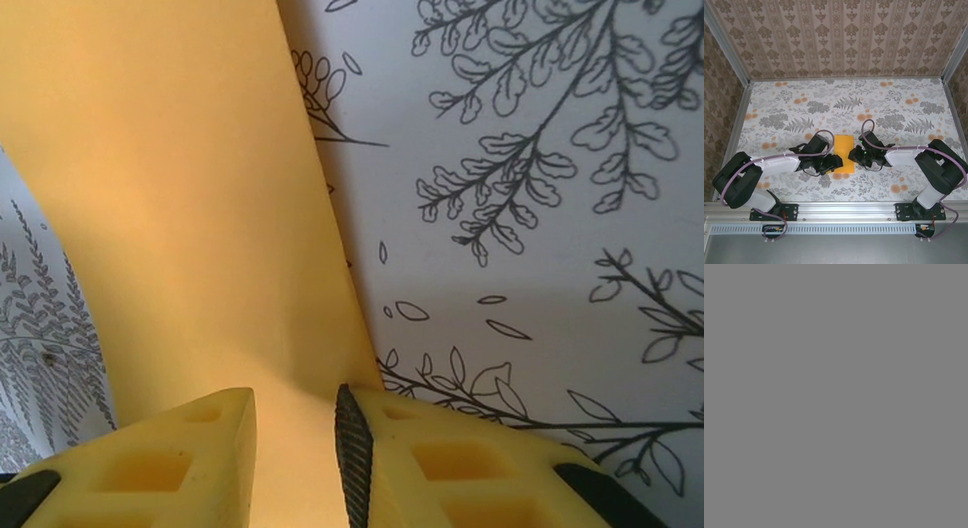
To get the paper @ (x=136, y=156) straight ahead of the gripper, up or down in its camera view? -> up
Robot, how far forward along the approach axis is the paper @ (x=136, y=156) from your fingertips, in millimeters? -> 31
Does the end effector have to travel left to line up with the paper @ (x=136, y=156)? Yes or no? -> Yes.
